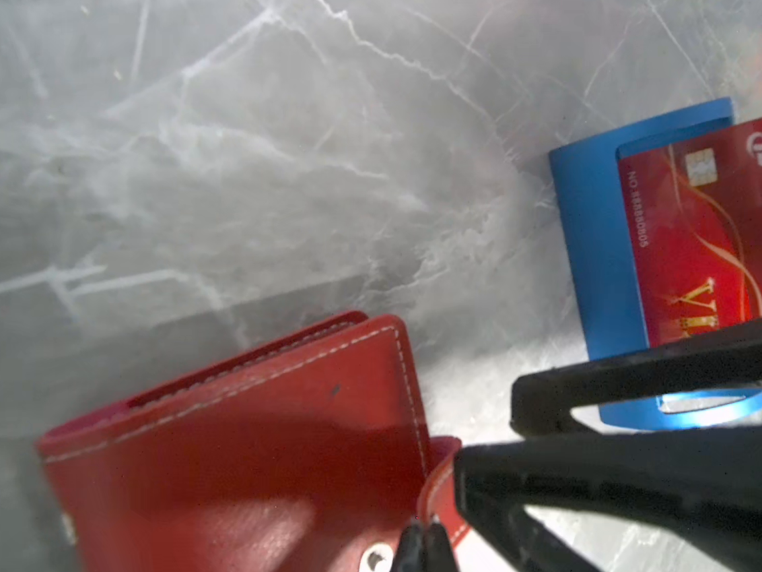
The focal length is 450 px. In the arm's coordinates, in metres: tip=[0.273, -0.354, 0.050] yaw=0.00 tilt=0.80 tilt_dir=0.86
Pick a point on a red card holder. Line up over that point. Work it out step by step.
Red card holder: at (231, 486)
Spot straight below the gripper: (398, 517)
Offset right in the picture ≈ -0.038 m
Offset up in the picture ≈ 0.014 m
Picture right, in the arm's axes = (cos(yaw), sin(yaw)) = (cos(0.00), sin(0.00)) = (1.000, 0.000)
Picture up, in the arm's axes = (-sin(yaw), cos(yaw)) = (0.000, 1.000)
Move = offset right × picture right + offset up × picture up = -0.038 × (1.000, 0.000) + 0.014 × (0.000, 1.000) = (-0.038, 0.014) m
New position = tip + move = (0.273, -0.354) + (-0.038, 0.014) = (0.235, -0.340) m
Distance to move = √((-0.038)² + 0.014²) = 0.040 m
Lined up to begin with (within 0.02 m)? 0.040 ≥ 0.02, so no
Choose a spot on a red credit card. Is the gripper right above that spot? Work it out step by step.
Red credit card: at (715, 194)
Spot straight below the gripper: (398, 517)
Offset right in the picture ≈ 0.108 m
Offset up in the picture ≈ 0.086 m
Picture right, in the arm's axes = (cos(yaw), sin(yaw)) = (cos(0.00), sin(0.00)) = (1.000, 0.000)
Picture up, in the arm's axes = (-sin(yaw), cos(yaw)) = (0.000, 1.000)
Move = offset right × picture right + offset up × picture up = 0.108 × (1.000, 0.000) + 0.086 × (0.000, 1.000) = (0.108, 0.086) m
New position = tip + move = (0.273, -0.354) + (0.108, 0.086) = (0.381, -0.268) m
Distance to move = √(0.108² + 0.086²) = 0.138 m
Lined up (within 0.02 m)? 0.138 ≥ 0.02, so no
